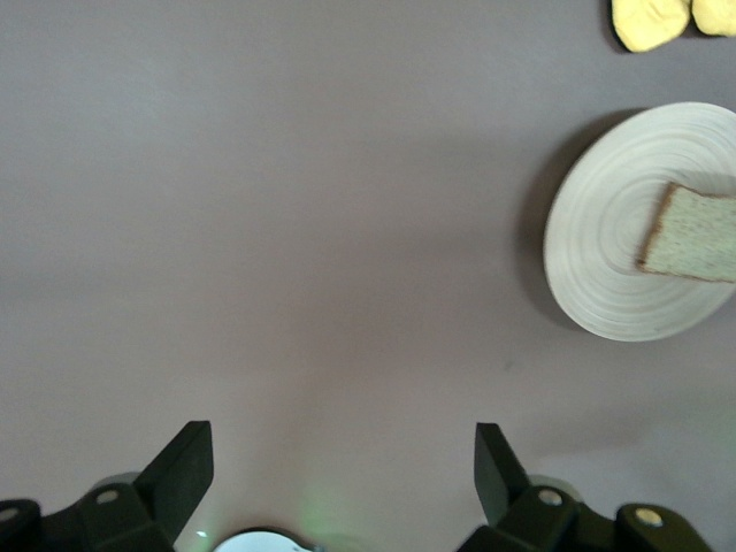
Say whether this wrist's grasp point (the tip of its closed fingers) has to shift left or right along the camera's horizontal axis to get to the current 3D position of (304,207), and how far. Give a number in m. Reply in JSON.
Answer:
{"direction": "left", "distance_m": 0.068}

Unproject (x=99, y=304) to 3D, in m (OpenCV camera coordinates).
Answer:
(-0.322, 0.027, 0.523)

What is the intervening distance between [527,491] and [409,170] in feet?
1.477

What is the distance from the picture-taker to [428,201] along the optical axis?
0.536 metres

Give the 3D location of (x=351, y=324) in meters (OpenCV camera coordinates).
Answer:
(-0.026, 0.057, 0.576)

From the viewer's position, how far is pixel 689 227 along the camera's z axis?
21.87 inches

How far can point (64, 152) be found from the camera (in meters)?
0.464

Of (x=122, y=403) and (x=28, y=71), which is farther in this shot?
(x=122, y=403)

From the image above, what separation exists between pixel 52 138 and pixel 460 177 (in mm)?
444

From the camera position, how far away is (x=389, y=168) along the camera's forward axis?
1.692 ft

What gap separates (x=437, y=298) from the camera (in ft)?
1.910

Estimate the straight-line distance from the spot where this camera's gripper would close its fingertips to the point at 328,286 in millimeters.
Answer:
396

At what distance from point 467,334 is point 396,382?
0.118 metres

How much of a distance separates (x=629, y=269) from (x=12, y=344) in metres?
0.779

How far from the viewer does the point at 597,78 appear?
515 mm

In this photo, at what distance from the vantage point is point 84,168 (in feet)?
1.546

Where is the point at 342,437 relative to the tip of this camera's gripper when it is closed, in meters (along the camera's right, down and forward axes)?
(-0.032, 0.161, 0.472)

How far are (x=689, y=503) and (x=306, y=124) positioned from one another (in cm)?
90.3

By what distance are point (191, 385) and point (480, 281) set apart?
0.399m

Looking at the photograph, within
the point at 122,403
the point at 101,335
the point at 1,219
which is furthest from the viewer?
the point at 122,403

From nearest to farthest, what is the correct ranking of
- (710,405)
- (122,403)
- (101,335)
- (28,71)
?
(28,71) → (101,335) → (122,403) → (710,405)

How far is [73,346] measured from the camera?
0.536 m

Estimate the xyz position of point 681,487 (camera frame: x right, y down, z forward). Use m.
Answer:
(0.539, 0.359, 0.770)

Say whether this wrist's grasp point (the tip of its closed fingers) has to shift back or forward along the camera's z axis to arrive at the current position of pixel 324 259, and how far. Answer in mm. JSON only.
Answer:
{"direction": "forward", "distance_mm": 377}

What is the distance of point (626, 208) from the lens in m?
0.562

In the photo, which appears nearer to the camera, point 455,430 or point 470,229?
point 470,229

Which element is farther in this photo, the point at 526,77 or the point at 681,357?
the point at 681,357
